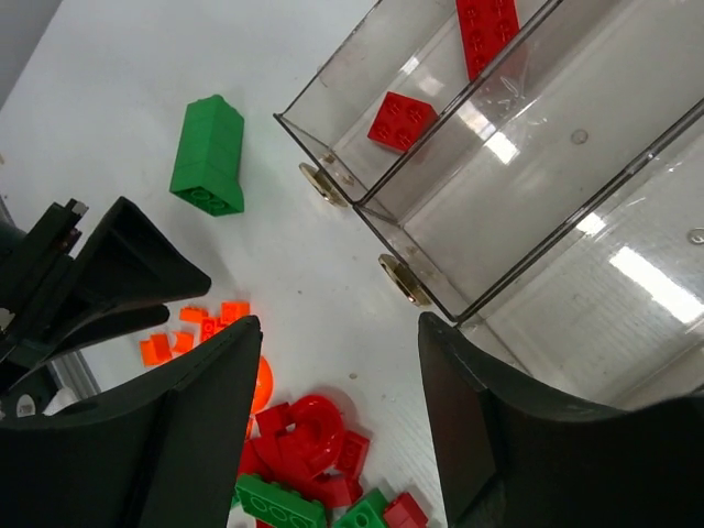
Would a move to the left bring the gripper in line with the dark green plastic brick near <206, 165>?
yep
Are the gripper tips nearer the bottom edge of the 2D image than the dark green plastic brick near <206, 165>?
yep
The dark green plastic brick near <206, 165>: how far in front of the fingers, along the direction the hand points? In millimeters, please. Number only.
172
